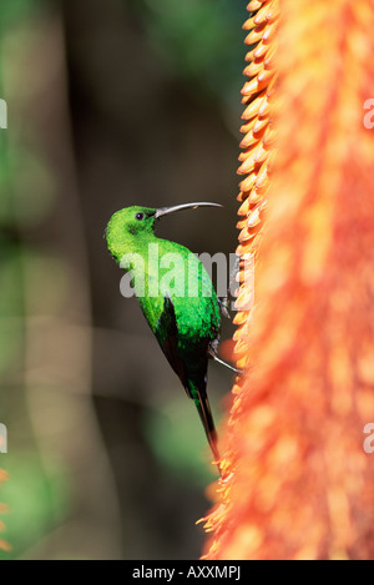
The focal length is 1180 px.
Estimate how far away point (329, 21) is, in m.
0.380
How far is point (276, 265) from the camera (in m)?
0.366
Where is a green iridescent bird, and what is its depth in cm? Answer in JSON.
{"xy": [171, 297], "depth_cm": 60.6}
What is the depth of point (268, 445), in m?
0.367
